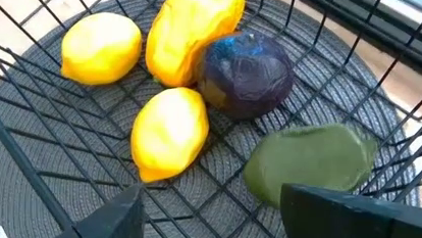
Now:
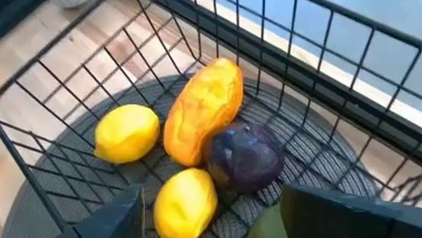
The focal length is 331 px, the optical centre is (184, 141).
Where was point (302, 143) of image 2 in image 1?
[312, 66]
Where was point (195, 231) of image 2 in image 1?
[180, 163]
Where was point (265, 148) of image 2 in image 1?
[273, 60]
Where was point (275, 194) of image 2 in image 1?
[277, 124]
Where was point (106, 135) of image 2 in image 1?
[75, 47]
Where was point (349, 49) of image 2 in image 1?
hidden
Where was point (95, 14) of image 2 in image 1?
out of view
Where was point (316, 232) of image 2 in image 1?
on the gripper
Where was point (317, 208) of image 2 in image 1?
on the gripper
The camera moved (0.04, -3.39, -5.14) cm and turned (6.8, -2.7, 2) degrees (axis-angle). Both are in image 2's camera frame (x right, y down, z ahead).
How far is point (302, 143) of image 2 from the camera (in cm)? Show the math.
Match in image 1: (312, 66)
Lens distortion: small
Without the rotation = (312, 66) rotated by (-6.8, 2.7, -2) degrees = (325, 101)
Disparity in y = 101 - 143 = -42 px
Pixels from centre = 101 - 141 = -40 px
Depth = (focal length × move down - pixels from centre × move ahead) / disparity = (331 × (-3.39) - (-40) × (-5.14)) / (-42) = (-1122.09 - 205.6) / (-42) = -1327.69 / (-42) = 31.6 cm
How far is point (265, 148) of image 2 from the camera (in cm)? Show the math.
Match in image 1: (273, 60)
Lens distortion: small
Without the rotation = (273, 60) rotated by (-6.8, 2.7, -2) degrees = (286, 97)
Disparity in y = 97 - 148 = -51 px
Pixels from centre = 97 - 141 = -44 px
Depth = (focal length × move down - pixels from centre × move ahead) / disparity = (331 × (-3.39) - (-44) × (-5.14)) / (-51) = (-1122.09 - 226.16) / (-51) = -1348.25 / (-51) = 26.4 cm
